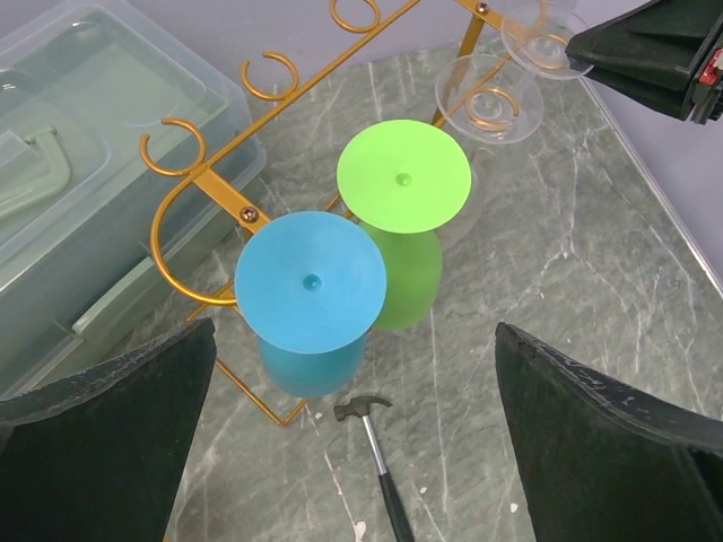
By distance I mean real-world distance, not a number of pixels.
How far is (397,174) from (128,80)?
287 millimetres

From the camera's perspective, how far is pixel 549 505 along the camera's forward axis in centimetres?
10.1

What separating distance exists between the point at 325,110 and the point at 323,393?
0.461 metres

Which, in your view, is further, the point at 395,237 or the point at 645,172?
the point at 645,172

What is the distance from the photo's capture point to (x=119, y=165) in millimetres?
396

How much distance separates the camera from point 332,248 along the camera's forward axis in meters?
0.251

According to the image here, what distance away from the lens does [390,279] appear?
1.115 feet

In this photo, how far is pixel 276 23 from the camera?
619 millimetres

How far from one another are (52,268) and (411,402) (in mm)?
386

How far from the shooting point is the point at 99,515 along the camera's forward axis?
0.089 metres

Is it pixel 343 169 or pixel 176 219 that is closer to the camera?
pixel 343 169

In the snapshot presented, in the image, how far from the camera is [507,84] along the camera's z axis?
1.004 feet

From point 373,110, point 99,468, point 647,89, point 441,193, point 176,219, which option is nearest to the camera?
point 99,468

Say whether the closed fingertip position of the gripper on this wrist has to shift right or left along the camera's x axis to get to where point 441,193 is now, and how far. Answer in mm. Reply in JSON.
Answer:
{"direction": "right", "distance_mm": 47}

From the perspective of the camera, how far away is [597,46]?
311 mm

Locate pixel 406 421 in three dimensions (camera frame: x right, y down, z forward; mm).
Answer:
(52, 174, 561)

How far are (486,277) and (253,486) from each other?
37.7 cm

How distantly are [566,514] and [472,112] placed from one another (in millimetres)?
253

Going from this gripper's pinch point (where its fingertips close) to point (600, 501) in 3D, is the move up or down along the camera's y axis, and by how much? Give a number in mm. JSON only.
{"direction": "down", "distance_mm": 19}

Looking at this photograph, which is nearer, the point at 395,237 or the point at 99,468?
the point at 99,468

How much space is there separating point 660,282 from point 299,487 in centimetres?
55.6

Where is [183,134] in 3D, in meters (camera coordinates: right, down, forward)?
(-0.153, -0.117, 0.424)

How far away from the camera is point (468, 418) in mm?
572

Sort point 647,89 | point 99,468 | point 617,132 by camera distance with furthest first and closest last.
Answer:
point 617,132, point 647,89, point 99,468

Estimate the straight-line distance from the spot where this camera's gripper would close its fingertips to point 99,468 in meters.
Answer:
0.077

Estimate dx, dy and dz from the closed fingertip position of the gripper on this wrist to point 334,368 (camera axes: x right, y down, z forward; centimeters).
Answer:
(-1.5, 4.9, 18.7)

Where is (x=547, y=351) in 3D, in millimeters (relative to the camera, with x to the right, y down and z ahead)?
(44, 19, 113)
